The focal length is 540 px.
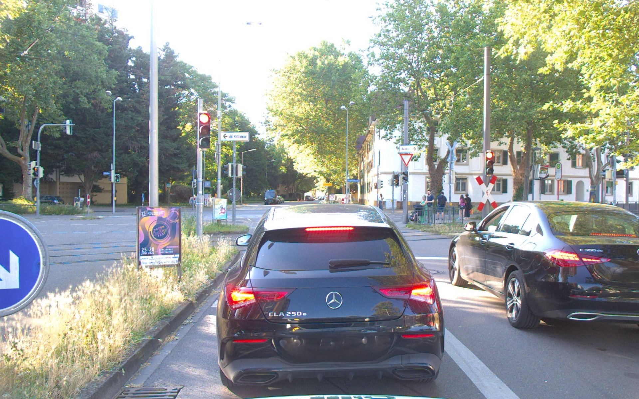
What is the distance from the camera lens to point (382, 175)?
58.8m

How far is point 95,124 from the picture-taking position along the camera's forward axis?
5337cm

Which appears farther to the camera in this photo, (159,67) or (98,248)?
(98,248)

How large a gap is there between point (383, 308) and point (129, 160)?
2149 inches

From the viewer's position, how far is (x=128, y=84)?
59321 mm

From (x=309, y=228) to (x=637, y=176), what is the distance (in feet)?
237

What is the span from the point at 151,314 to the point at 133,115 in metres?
53.4

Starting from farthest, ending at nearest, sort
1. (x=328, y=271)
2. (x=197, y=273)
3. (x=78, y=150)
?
(x=78, y=150)
(x=197, y=273)
(x=328, y=271)

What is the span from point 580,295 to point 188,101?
61279 millimetres

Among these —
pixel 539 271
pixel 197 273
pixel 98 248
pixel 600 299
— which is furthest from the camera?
pixel 98 248

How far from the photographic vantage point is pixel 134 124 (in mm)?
54742

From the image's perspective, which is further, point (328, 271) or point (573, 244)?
point (573, 244)

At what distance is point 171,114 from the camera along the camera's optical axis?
61700 millimetres

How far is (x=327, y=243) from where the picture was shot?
13.1 feet

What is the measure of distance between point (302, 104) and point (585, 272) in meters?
58.1

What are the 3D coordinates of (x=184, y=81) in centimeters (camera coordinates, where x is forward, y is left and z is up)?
(6259, 1634, 1279)

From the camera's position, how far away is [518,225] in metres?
6.94

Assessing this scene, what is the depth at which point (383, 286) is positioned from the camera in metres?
3.60

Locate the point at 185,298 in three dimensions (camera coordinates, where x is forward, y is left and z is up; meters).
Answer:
(7.47, 1.93, -1.35)

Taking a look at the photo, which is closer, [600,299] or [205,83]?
[600,299]

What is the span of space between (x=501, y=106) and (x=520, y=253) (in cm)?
2905

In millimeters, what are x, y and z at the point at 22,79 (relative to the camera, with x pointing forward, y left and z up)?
(35283, 19850, 7286)

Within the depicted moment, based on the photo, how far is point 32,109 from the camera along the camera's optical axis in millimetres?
44243
